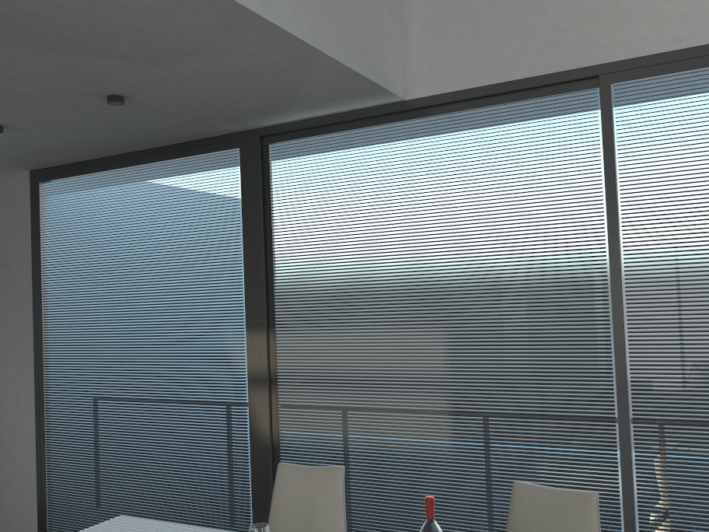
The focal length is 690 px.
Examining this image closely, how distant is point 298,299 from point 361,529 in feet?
4.27

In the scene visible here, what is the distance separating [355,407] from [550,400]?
1.05 metres

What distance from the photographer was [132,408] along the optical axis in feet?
14.9

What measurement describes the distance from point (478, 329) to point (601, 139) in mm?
1078

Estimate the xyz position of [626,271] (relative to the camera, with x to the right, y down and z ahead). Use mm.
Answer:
(1232, 26, 3113)

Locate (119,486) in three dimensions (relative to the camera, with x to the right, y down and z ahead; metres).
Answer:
(-1.56, 1.46, 4.58)

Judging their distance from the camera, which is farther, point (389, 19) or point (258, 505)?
point (258, 505)

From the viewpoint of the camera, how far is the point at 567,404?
10.5 feet

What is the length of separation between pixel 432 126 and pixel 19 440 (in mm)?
3777

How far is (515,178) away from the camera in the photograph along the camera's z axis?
3359 mm

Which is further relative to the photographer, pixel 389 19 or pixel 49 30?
pixel 389 19

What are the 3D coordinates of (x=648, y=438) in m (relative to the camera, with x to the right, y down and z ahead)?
(1.31, 0.77, 3.05)

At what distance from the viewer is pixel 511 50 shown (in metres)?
3.39

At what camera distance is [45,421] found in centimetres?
490

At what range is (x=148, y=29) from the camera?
2.59 metres

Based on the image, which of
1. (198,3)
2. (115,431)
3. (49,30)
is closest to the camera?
(198,3)

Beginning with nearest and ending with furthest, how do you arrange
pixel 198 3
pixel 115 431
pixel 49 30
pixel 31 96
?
pixel 198 3
pixel 49 30
pixel 31 96
pixel 115 431

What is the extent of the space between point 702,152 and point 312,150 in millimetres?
1983

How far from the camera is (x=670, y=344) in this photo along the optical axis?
9.87ft

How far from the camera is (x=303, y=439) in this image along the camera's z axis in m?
3.89

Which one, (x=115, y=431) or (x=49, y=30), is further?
(x=115, y=431)

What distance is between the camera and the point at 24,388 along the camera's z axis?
16.5ft

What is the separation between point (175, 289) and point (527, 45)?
2.55 metres
